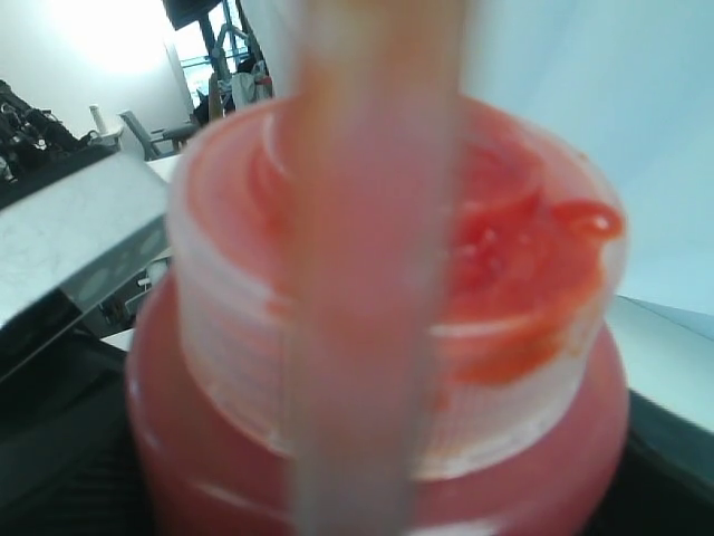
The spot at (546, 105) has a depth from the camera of 71.4 centimeters.
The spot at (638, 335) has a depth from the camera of 70.3 centimeters.
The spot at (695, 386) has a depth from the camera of 59.8 centimeters.
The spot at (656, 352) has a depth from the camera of 66.5 centimeters.
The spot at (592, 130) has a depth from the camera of 64.8 centimeters.
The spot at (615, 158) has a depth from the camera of 63.0 centimeters.
